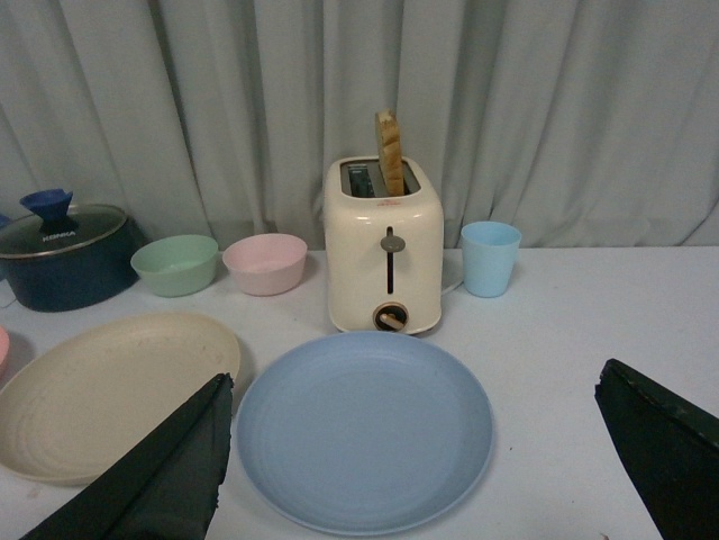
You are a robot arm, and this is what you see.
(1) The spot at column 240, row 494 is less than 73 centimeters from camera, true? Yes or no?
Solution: Yes
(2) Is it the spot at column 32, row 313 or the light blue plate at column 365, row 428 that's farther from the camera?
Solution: The spot at column 32, row 313 is farther.
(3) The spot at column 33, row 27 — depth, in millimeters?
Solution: 543 millimeters.
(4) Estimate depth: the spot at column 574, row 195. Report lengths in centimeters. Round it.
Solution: 66 centimeters.
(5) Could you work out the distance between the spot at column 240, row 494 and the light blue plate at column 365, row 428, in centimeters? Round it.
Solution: roughly 12 centimeters
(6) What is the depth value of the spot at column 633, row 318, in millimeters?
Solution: About 553 millimeters from the camera.
